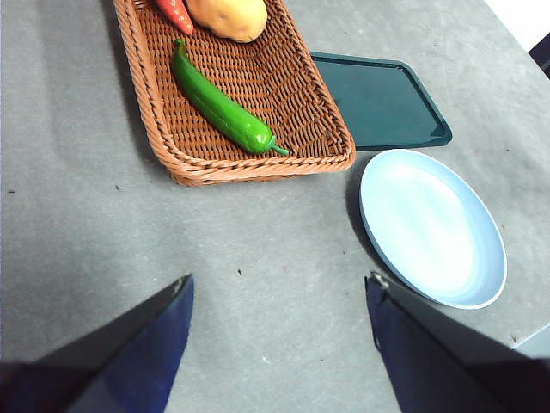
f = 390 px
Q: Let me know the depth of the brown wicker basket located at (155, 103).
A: That's 0.306 m.
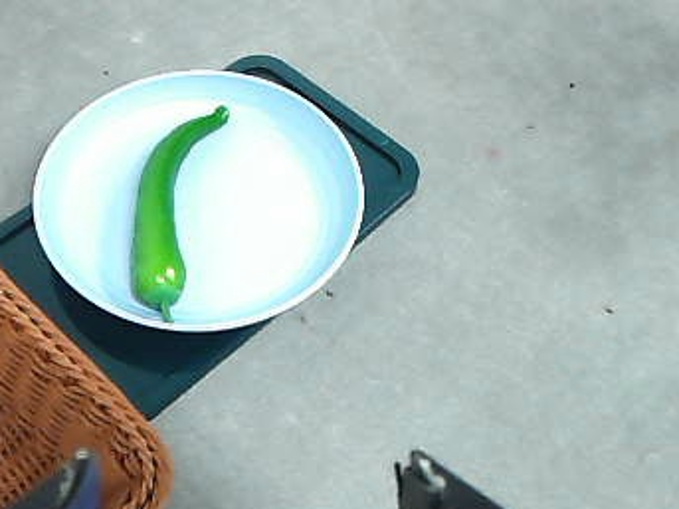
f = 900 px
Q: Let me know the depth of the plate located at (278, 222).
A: That's 0.572 m.
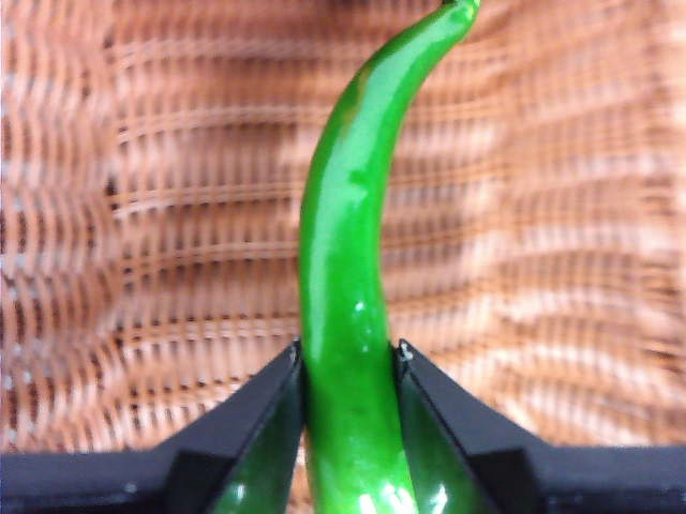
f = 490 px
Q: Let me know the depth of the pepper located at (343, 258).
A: That's 0.111 m.
